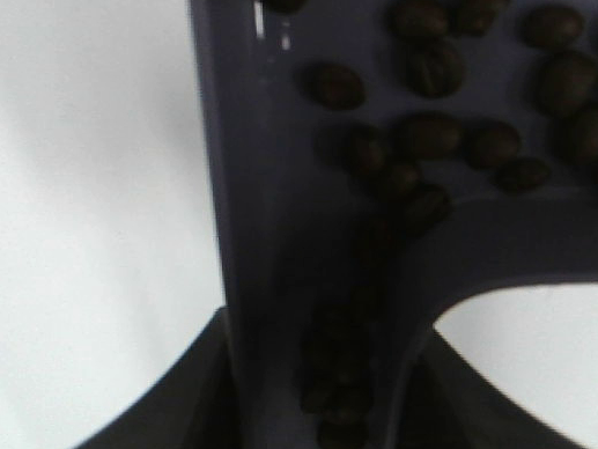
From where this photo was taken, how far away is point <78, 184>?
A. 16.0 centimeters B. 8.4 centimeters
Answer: A.
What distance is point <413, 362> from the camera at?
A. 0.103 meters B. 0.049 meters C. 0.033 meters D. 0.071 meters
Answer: A.
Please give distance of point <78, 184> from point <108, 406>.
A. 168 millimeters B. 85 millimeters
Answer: B.
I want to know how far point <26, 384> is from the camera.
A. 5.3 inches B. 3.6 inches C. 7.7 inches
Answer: C.
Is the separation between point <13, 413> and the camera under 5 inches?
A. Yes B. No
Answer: B.
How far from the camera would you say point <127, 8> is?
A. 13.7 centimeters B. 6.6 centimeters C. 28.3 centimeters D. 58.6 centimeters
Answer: A.
